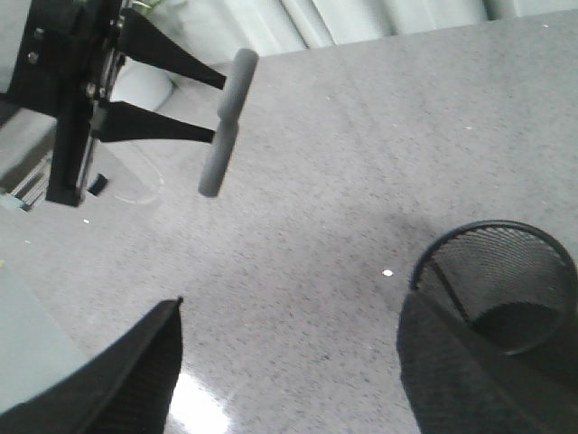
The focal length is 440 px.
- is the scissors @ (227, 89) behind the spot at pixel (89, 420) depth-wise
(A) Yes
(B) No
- A
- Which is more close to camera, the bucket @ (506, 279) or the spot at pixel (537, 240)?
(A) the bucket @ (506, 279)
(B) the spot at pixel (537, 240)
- B
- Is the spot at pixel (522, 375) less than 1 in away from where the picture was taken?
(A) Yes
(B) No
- B
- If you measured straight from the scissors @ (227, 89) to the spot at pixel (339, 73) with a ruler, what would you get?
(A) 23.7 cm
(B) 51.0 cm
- B
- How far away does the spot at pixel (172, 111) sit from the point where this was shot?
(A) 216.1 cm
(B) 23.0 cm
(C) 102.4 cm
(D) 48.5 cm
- C
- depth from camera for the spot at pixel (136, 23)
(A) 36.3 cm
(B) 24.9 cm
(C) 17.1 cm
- B
